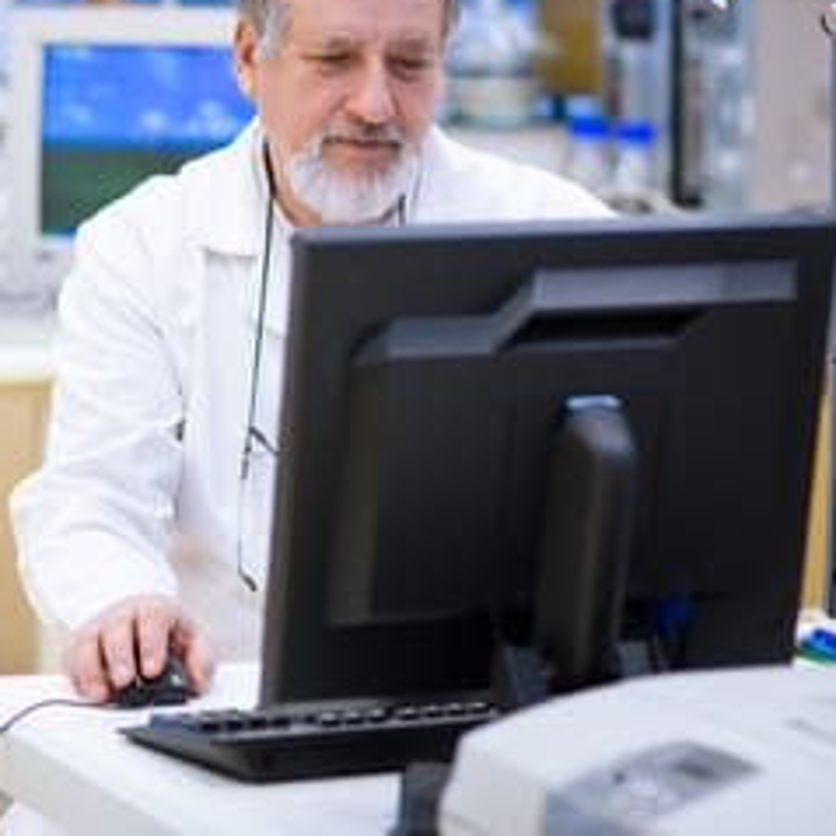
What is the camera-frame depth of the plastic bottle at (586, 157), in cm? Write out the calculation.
Edge pixels: (595, 112), (593, 193)
Physical size parallel to the image plane: about 11.7 cm
Size in the image = sqrt((595 - 593)^2 + (193 - 112)^2) = 81 px
Focal length: about 3030 px
Distance = focal length * physical size / size in the image = 3030 * 11.7 / 81 = 437.7 cm
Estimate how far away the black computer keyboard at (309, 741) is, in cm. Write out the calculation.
Edge pixels: (126, 739), (499, 715)
Physical size parallel to the image plane: about 23.2 cm
Size in the image = sqrt((499 - 126)^2 + (739 - 715)^2) = 374 px
Distance = focal length * physical size / size in the image = 3030 * 23.2 / 374 = 188.0 cm
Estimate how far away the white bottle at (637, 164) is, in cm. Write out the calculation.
Edge pixels: (643, 119), (642, 209)
Physical size parallel to the image plane: about 12.9 cm
Size in the image = sqrt((643 - 642)^2 + (209 - 119)^2) = 90 px
Distance = focal length * physical size / size in the image = 3030 * 12.9 / 90 = 434.3 cm
